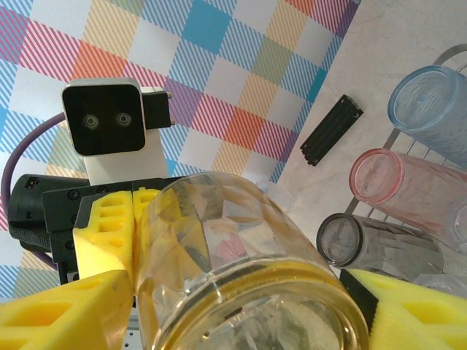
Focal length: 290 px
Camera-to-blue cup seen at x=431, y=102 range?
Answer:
approximately 264 mm
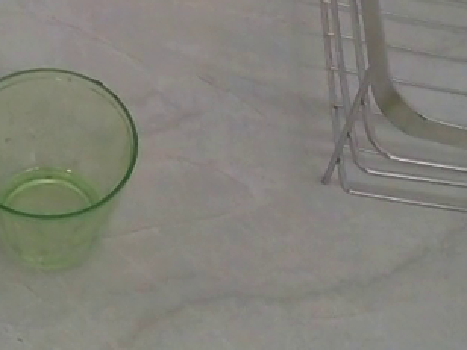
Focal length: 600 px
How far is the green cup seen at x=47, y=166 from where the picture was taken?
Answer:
approximately 311 mm
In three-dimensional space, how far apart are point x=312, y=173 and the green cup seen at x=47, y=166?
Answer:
approximately 154 mm
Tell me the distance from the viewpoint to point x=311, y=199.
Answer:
approximately 351 mm
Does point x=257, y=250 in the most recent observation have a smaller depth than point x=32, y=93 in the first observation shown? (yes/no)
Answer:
yes
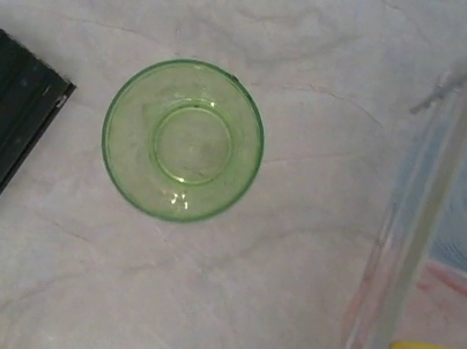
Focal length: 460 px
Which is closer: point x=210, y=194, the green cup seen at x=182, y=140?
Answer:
point x=210, y=194
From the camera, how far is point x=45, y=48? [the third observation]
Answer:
approximately 277 mm
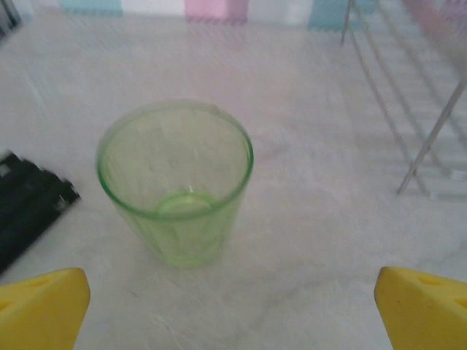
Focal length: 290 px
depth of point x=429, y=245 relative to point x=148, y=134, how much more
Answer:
approximately 39 mm
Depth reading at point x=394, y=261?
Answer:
approximately 190 mm
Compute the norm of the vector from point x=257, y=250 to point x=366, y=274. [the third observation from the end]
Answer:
approximately 62 mm
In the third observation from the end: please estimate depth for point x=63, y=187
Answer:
approximately 311 mm
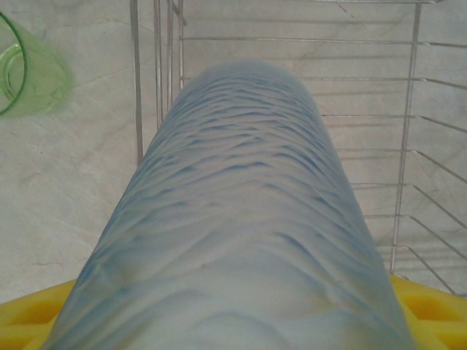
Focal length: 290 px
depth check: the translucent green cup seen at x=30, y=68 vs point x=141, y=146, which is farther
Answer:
point x=141, y=146
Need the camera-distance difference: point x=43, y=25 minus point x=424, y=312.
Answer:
approximately 167 mm
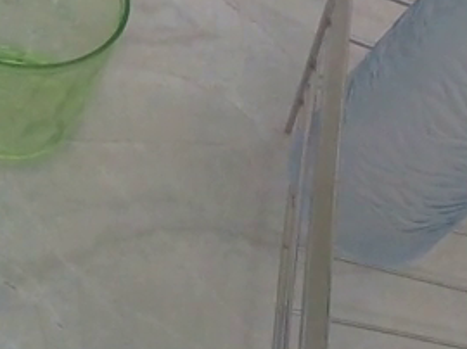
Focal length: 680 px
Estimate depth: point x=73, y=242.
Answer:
approximately 288 mm
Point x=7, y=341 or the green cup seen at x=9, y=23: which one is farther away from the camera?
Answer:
the green cup seen at x=9, y=23
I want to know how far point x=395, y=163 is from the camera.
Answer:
approximately 247 mm
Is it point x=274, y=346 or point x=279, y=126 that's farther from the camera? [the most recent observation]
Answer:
point x=279, y=126
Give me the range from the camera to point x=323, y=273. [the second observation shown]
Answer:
approximately 328 mm
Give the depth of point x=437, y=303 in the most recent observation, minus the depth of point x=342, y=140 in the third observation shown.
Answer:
43 mm
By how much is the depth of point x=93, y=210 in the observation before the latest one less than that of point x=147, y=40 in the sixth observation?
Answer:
87 mm
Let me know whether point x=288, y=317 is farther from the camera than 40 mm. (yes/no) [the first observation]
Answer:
yes
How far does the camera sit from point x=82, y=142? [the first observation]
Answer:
approximately 164 mm
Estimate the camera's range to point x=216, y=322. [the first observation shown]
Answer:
approximately 64 mm
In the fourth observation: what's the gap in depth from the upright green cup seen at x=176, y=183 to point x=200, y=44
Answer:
approximately 145 mm
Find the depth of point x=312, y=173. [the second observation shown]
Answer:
approximately 361 mm
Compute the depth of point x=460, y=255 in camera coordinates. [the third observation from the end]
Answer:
approximately 195 mm
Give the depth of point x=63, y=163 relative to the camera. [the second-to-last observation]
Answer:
approximately 256 mm
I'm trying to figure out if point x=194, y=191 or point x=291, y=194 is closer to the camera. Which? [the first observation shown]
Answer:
point x=194, y=191
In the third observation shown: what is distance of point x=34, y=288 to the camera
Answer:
approximately 282 mm
